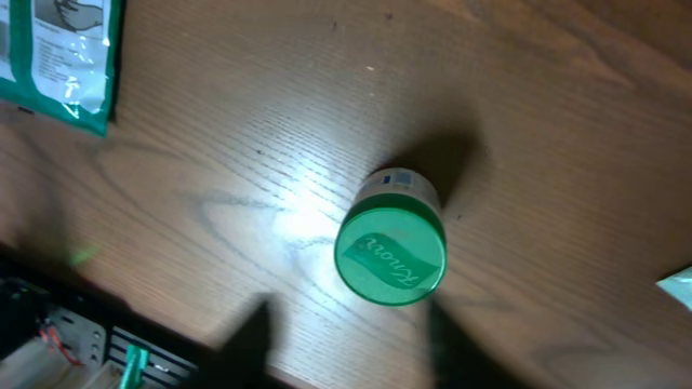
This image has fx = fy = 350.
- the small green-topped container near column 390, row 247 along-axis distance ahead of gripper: 10 centimeters
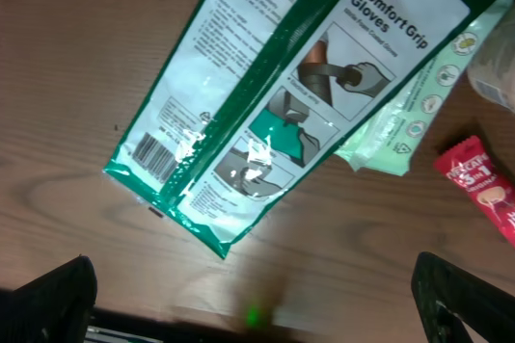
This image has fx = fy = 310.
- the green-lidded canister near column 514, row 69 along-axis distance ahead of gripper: 9 centimeters
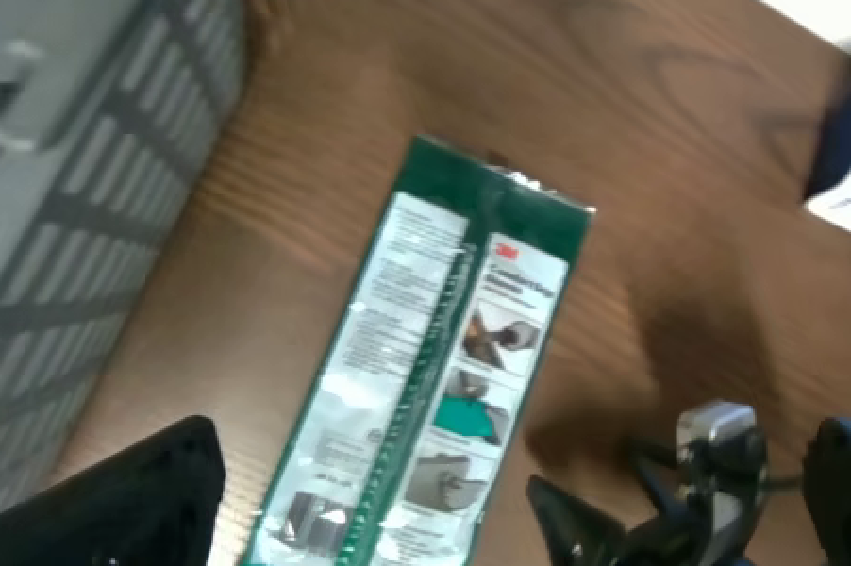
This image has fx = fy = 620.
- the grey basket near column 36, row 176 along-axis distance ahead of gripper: 5 centimeters
